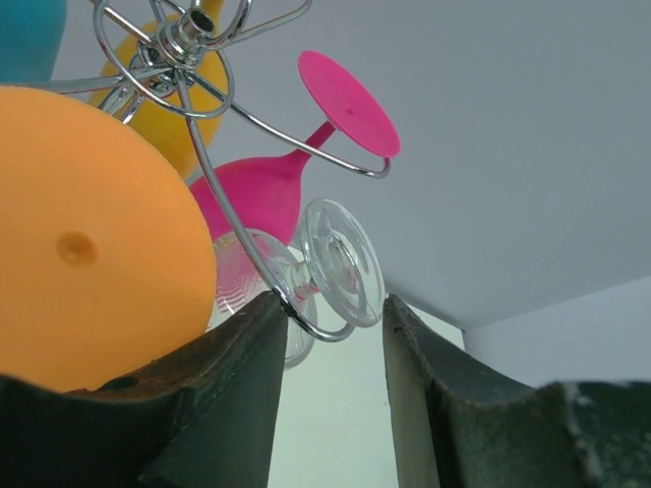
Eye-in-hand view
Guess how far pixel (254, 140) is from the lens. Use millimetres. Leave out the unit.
547
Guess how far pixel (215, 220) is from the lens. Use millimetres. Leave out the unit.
266
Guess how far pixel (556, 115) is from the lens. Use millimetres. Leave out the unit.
516
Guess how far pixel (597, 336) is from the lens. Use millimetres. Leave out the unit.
857
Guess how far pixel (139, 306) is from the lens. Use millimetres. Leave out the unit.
108
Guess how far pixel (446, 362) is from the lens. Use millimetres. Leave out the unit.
85
